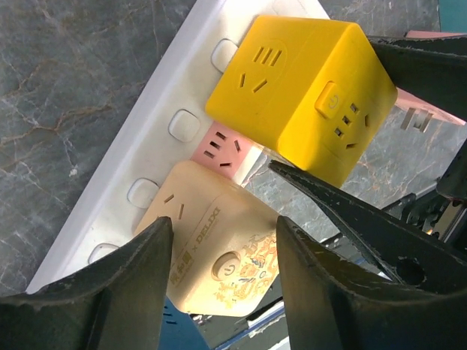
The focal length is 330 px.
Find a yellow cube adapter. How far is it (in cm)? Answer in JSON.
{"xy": [305, 94], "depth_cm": 12.7}
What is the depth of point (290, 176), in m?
0.148
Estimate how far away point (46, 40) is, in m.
0.149
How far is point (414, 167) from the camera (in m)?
0.399
